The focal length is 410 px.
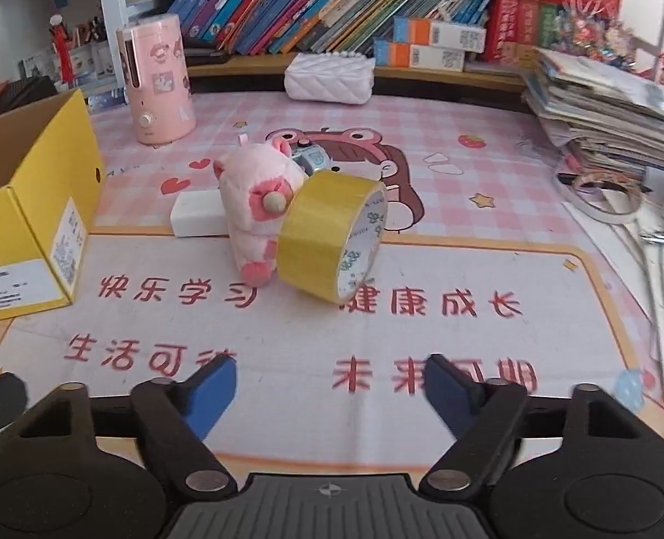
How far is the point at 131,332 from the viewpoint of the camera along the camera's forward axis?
0.269 metres

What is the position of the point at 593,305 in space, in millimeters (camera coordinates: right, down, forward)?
(212, 30, 284)

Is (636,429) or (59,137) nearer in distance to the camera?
(636,429)

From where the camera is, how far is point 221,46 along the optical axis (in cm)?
62.9

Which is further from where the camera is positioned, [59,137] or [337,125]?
[337,125]

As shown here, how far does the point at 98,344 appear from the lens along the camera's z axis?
0.260 meters

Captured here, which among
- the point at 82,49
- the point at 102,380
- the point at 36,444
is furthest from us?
the point at 82,49

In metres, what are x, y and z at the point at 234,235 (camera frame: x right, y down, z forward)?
(-0.067, -0.023, 0.277)

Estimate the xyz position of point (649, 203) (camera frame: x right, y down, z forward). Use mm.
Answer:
(373, -76, 372)

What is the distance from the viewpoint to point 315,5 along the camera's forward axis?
578 millimetres

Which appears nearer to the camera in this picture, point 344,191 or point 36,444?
point 36,444

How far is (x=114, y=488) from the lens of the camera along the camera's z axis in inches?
1.97

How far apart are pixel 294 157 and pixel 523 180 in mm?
254

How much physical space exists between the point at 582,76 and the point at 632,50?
0.319m

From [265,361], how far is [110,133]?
1.532 feet

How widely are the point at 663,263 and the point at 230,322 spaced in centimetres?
39.3

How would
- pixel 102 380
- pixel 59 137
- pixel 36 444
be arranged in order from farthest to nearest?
pixel 59 137, pixel 102 380, pixel 36 444

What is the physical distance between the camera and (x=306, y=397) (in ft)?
0.778

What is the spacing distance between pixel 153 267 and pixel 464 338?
0.247 meters

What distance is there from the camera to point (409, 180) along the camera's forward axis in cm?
41.0

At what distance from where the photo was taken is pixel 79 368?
24.3 cm

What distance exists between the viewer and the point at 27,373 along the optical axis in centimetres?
23.6

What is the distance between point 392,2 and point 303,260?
0.538 metres
